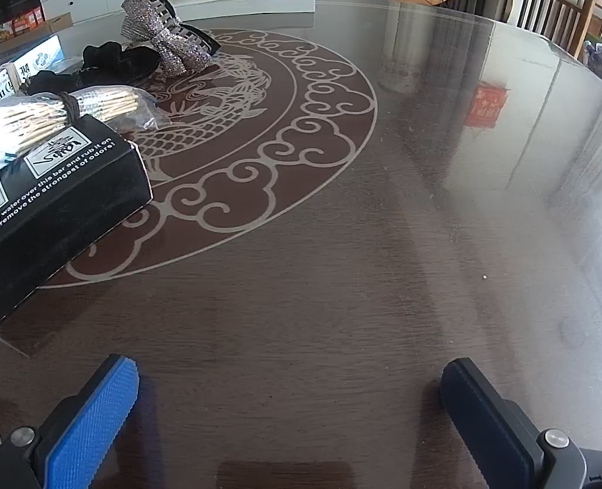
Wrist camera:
What's the distance to the spot at <193, 2> from the camera position in centimetres? -> around 36.9 centimetres
At what distance from the camera does the black box at <48, 212> appear in centimetres? -> around 12.7 centimetres
Give me the depth of the spot at <313, 351>. (Unit: centimetres) -> around 12.5 centimetres
So how far away from us is the sparkly silver bow at <159, 37> in this picture in centimetres? -> around 22.6 centimetres
Which is closer: the spot at <45, 401>, the spot at <542, 170>? -> the spot at <45, 401>
